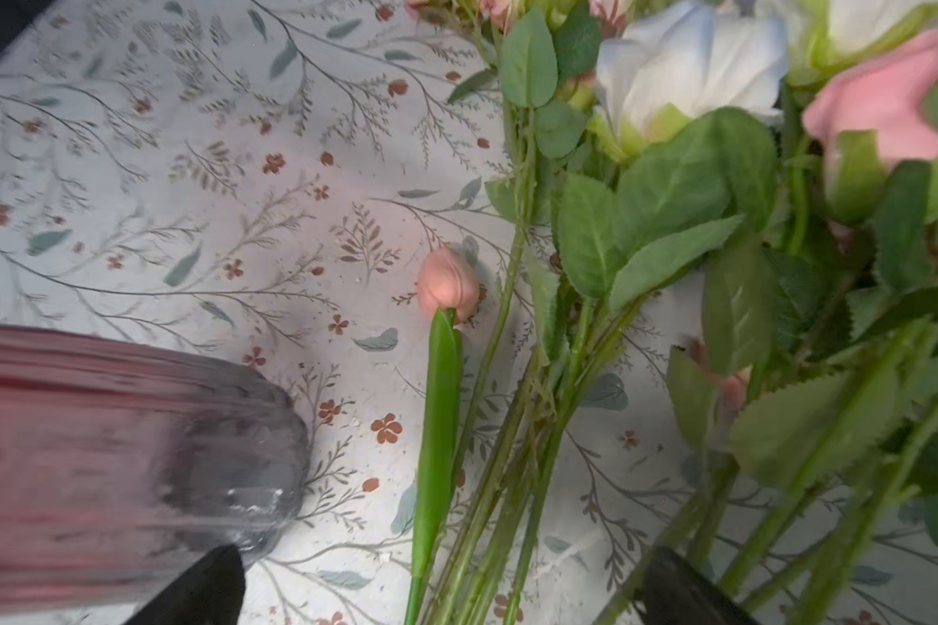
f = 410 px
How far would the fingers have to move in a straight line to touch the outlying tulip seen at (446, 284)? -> It's 148 mm.
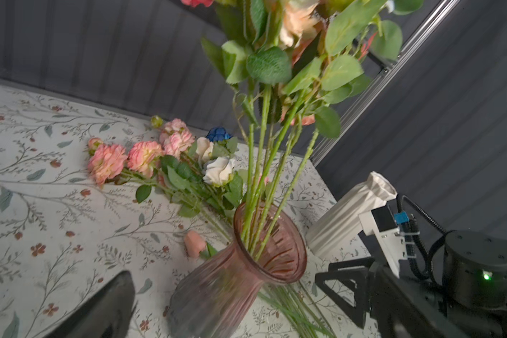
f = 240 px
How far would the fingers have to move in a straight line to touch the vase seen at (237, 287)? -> It's 208 mm.
